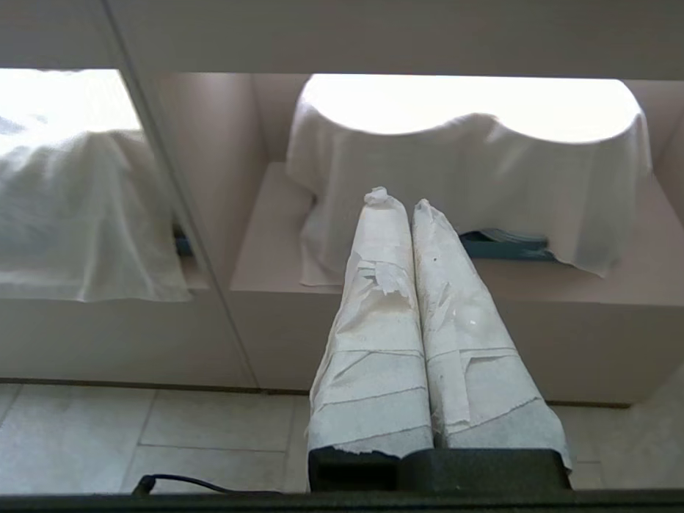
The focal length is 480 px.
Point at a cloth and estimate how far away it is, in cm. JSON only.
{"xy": [520, 150], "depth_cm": 66.6}
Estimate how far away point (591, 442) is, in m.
1.017
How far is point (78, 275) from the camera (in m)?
0.796
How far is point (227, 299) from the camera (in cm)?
81.0
